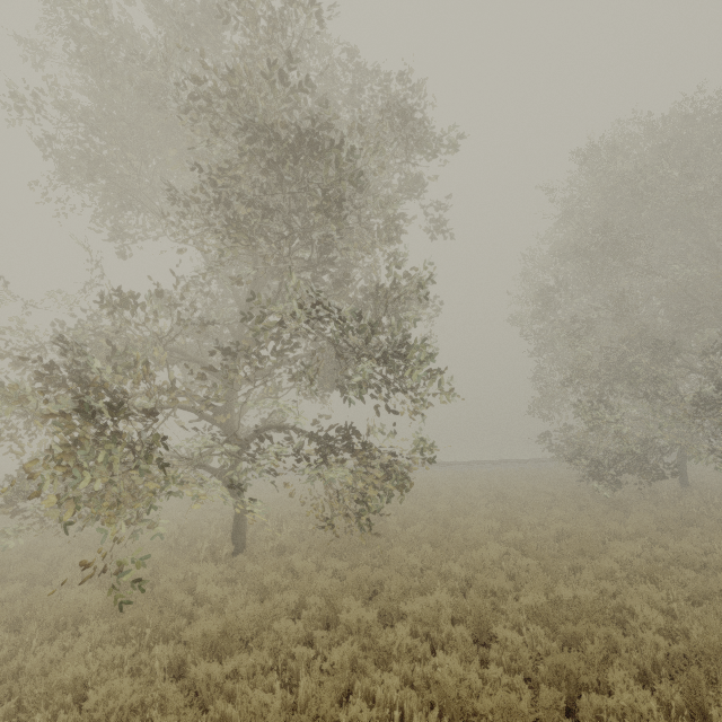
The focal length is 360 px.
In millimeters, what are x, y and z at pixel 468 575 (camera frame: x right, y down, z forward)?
(2558, 5102, 8570)

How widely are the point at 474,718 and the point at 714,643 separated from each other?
149 inches

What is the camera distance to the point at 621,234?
1382 cm

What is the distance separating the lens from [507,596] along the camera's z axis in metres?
7.49

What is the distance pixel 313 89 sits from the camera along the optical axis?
8.31 metres

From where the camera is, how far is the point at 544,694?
15.1 feet

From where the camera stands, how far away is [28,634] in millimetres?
6320

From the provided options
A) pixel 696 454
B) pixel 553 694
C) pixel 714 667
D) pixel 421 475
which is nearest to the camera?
pixel 553 694

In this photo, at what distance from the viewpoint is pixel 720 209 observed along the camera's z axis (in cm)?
1227

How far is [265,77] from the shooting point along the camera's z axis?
6.20m

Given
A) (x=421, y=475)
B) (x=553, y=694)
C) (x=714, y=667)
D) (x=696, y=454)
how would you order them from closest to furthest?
(x=553, y=694)
(x=714, y=667)
(x=696, y=454)
(x=421, y=475)

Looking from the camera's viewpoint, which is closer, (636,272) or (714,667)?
(714,667)

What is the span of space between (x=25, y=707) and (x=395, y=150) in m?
13.5

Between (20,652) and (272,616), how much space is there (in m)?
3.91

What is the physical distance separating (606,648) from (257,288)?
11.7 meters

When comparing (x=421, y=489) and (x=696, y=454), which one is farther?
(x=421, y=489)

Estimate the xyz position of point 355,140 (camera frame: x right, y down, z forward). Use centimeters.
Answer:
(-13, -571, 935)

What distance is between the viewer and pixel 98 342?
9.77 m

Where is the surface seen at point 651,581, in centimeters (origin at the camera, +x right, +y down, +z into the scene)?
(638, 484, 793)

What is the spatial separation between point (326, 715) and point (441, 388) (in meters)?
5.80

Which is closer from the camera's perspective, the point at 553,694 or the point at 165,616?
the point at 553,694

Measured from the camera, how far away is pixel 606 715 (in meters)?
4.48
